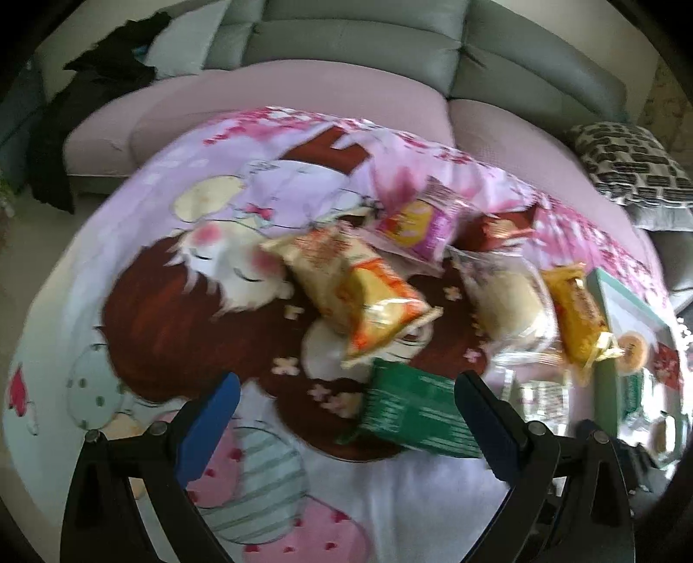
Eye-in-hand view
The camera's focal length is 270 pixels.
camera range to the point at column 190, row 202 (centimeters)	19.3
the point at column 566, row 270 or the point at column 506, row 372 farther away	point at column 566, row 270
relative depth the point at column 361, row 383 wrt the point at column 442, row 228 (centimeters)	-2.6
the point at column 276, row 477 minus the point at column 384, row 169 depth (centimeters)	-12.9
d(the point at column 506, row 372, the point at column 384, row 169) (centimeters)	21.3
